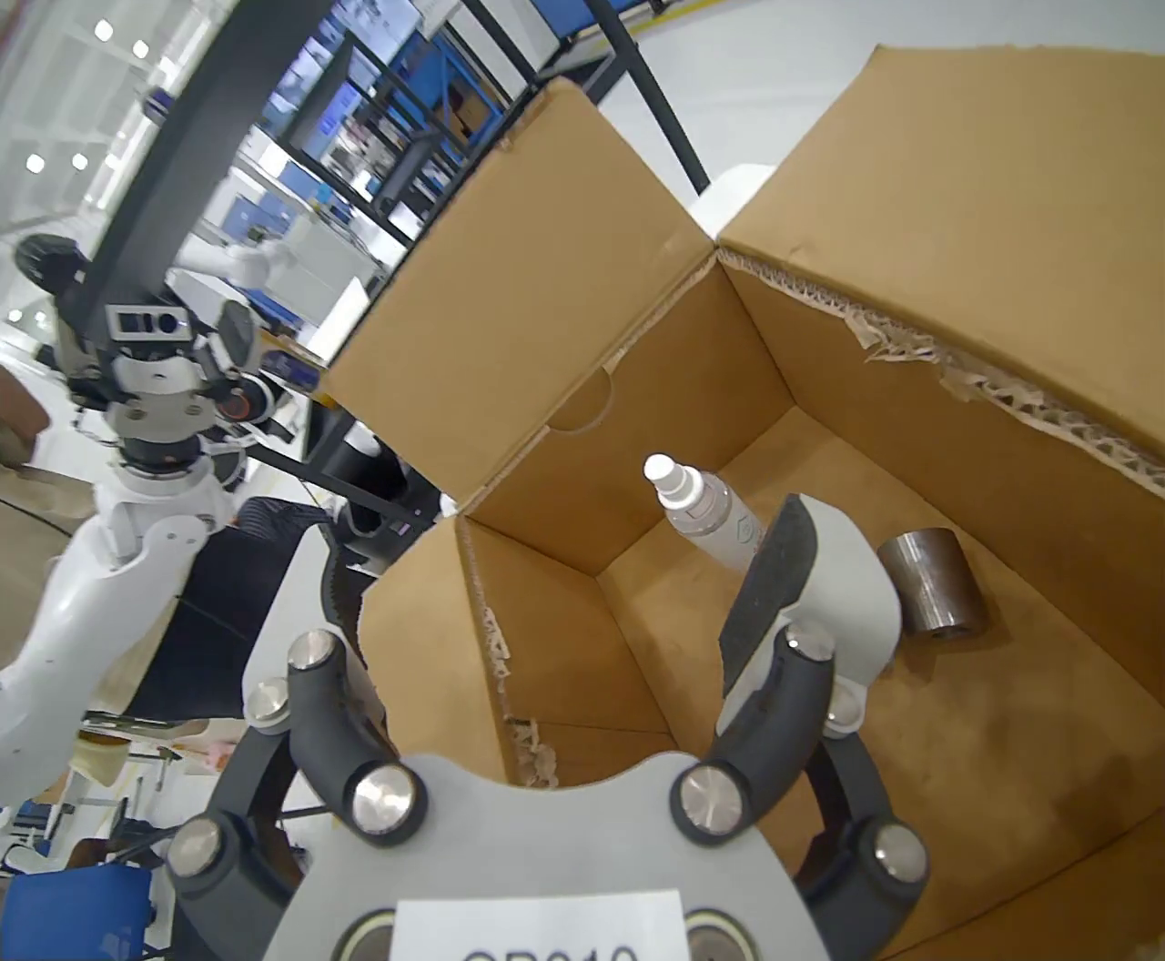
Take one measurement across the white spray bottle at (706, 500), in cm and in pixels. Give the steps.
Actual size ≈ 3.8 cm
Opposite edges: (681, 534), (722, 480)
Apparent size = √((722 - 681)² + (534 - 480)²) = 68 px
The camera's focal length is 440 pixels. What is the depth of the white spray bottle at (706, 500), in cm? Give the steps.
Depth = focal length · actual size / apparent size = 440 · 3.8 / 68 = 24.6 cm
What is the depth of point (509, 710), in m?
0.204
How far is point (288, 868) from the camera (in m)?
0.062
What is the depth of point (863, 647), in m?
0.076
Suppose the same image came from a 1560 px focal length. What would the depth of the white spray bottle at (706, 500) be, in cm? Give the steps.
Depth = focal length · actual size / apparent size = 1560 · 3.8 / 68 = 87.2 cm
